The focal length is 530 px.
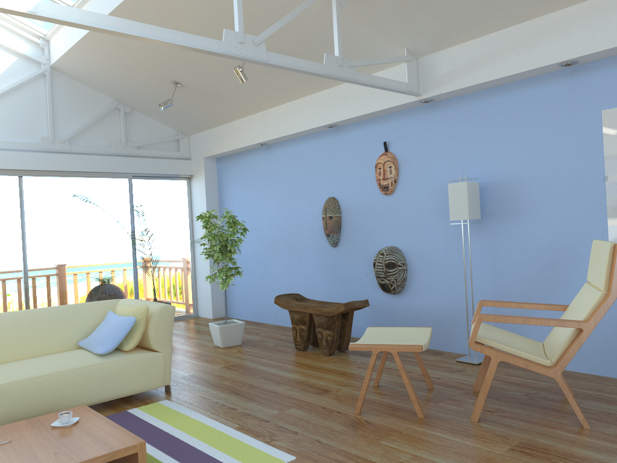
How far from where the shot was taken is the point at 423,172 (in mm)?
4822

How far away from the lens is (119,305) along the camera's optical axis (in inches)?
170

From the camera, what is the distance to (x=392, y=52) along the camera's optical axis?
15.0 ft

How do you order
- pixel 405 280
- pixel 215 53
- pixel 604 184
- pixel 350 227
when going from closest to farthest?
pixel 215 53
pixel 604 184
pixel 405 280
pixel 350 227

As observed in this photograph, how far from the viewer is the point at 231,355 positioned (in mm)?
5027

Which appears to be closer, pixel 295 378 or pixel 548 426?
pixel 548 426

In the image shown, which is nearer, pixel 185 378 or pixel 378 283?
pixel 185 378

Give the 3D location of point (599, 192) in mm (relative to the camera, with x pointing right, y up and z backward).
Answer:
(2026, 275, -3717)

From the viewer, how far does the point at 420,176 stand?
4.85 metres

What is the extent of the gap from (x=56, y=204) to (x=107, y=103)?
146 cm

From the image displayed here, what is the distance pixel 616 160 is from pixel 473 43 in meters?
1.38

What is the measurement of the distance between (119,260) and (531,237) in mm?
4959

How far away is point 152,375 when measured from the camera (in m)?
3.77

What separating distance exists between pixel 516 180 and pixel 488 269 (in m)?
0.76

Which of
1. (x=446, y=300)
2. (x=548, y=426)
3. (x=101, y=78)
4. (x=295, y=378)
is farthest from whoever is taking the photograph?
(x=101, y=78)

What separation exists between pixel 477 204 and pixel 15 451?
349cm

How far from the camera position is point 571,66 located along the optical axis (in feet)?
12.5

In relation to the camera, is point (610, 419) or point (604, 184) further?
point (604, 184)

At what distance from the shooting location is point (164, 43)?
301cm

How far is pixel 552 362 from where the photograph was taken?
2.95 metres

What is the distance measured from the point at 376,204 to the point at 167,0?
2626 mm

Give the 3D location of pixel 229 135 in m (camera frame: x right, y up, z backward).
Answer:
(-1.01, 1.21, -6.78)

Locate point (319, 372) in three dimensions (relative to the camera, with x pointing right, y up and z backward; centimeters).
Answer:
(9, -112, -426)
